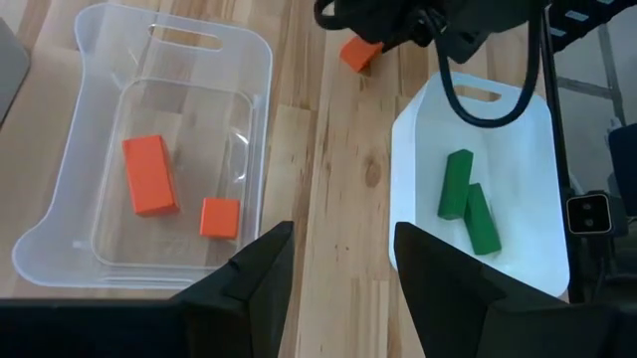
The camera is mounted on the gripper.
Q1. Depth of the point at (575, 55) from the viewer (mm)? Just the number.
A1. 1769

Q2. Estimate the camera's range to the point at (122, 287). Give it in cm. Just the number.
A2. 25.9

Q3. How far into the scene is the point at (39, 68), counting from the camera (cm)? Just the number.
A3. 28.0

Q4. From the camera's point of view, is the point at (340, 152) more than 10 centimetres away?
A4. yes

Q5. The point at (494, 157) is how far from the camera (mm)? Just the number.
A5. 373

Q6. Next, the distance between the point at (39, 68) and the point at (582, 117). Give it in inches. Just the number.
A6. 84.4

